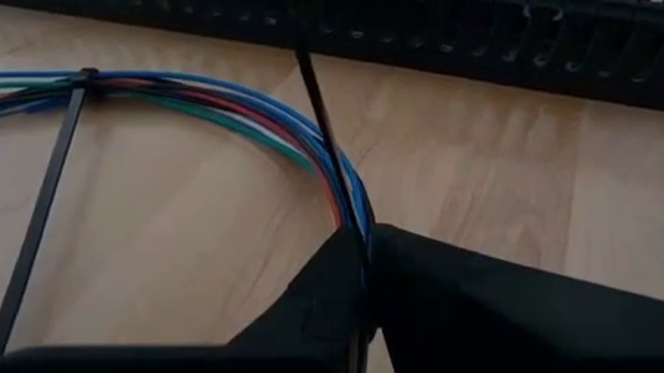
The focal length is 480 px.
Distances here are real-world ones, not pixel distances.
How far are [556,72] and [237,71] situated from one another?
146 mm

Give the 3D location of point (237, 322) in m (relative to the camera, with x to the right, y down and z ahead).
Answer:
(-0.027, 0.039, 0.136)

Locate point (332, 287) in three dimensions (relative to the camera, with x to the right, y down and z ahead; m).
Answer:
(0.000, 0.014, 0.066)

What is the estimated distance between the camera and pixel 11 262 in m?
0.14

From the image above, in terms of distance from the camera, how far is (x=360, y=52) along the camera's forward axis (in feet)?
0.75

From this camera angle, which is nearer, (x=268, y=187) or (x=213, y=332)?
(x=213, y=332)

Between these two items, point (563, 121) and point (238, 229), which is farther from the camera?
point (563, 121)

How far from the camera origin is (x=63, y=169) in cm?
17.3

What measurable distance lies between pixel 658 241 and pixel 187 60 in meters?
0.21

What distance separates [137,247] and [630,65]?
0.21 m

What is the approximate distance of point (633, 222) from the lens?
0.556 ft

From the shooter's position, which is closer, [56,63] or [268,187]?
[268,187]

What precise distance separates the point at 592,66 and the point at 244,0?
0.16 metres

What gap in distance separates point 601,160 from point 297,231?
0.414 ft

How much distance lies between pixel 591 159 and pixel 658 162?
0.091 feet

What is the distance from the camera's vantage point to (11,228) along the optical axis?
154 millimetres

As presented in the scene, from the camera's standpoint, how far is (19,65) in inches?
8.52

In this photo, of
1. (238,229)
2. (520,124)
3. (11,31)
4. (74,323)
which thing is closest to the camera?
(74,323)

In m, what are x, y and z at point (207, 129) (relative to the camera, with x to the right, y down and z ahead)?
(-0.050, -0.023, 0.192)

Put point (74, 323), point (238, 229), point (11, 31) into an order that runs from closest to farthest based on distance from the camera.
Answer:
point (74, 323), point (238, 229), point (11, 31)

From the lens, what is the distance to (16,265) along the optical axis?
143 mm

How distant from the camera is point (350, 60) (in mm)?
232

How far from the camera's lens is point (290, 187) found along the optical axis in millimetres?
173
